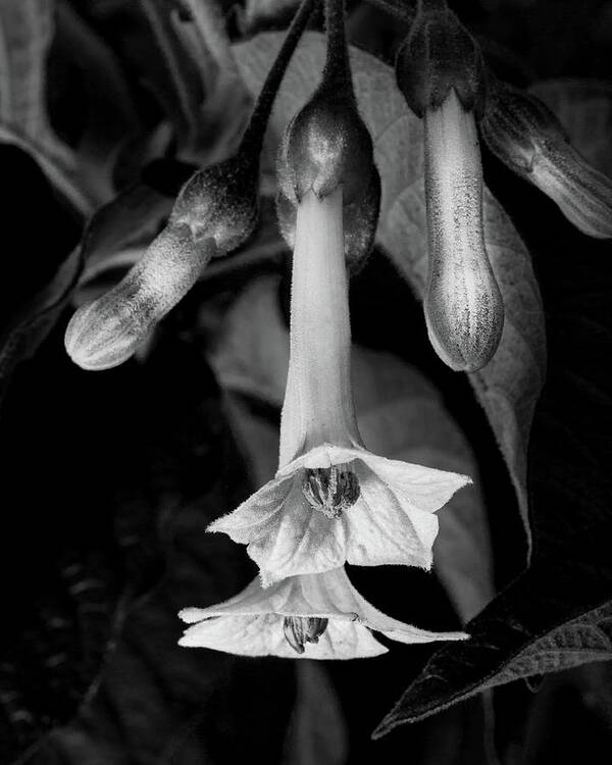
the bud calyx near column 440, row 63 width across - 1.0cm
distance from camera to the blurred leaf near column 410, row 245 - 19.6cm
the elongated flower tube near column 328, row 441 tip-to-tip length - 4.0cm
